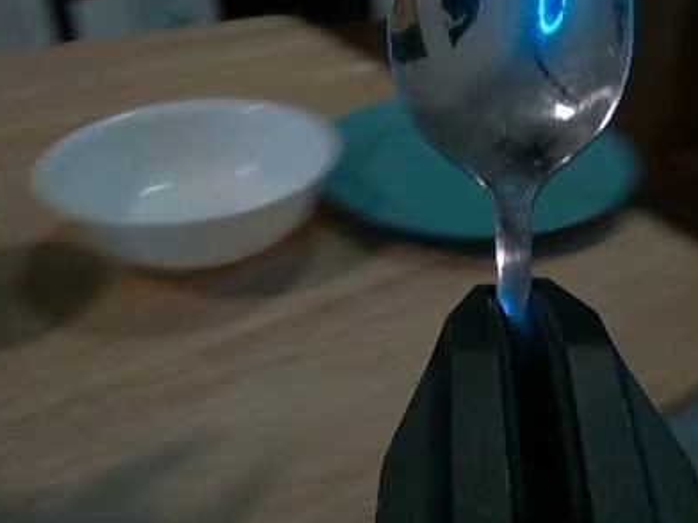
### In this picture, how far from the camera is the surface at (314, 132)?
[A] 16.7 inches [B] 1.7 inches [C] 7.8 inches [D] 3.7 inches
[A]

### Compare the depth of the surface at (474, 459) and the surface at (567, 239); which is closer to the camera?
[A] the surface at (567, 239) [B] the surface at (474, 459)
[B]

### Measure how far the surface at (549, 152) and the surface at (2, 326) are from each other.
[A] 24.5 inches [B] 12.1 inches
[B]

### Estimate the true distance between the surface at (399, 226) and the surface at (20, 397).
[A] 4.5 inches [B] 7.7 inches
[B]

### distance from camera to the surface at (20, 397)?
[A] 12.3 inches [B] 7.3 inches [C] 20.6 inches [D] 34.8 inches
[A]

